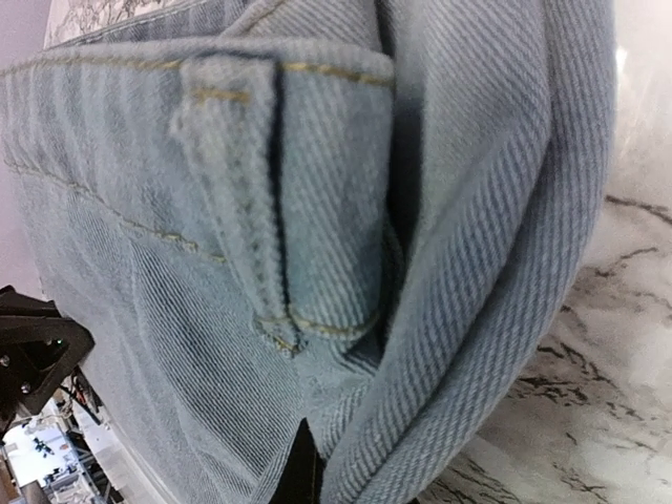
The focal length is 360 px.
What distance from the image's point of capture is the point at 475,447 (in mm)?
84

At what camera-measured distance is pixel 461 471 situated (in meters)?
0.088

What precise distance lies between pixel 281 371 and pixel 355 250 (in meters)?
0.048

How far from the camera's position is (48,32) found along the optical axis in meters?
0.310

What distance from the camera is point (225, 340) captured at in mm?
109

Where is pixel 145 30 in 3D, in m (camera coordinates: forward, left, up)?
(0.100, 0.064, 0.077)

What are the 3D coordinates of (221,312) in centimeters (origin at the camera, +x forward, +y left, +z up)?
(10.9, 3.3, -2.0)

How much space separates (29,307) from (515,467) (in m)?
0.245

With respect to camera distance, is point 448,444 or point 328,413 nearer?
point 448,444

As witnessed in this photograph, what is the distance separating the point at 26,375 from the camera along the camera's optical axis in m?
0.153

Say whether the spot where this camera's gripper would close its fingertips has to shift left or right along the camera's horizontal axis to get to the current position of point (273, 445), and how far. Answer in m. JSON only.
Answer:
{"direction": "left", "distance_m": 0.019}

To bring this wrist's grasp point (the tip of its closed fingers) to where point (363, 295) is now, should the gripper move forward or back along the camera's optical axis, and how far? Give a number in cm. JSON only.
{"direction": "back", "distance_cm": 2.2}

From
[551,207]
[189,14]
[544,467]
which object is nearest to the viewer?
[551,207]

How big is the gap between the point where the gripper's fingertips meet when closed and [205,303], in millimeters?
56

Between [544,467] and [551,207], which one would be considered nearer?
[551,207]

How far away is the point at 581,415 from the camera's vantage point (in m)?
0.065

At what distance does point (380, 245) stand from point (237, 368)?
0.066 meters

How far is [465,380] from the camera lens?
0.181 ft

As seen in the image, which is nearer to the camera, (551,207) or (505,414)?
(551,207)

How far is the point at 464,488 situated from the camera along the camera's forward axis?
0.088 m

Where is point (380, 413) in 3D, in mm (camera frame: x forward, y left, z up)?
(61, -10, -30)

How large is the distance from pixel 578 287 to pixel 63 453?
405.9 centimetres

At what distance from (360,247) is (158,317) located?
8.5cm

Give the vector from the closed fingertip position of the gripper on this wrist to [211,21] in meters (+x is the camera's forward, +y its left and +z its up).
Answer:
(0.003, 0.039, 0.125)

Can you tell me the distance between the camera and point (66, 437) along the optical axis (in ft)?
8.513

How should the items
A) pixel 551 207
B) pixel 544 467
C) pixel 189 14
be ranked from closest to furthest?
pixel 551 207 < pixel 544 467 < pixel 189 14

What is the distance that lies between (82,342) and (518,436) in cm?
20.9
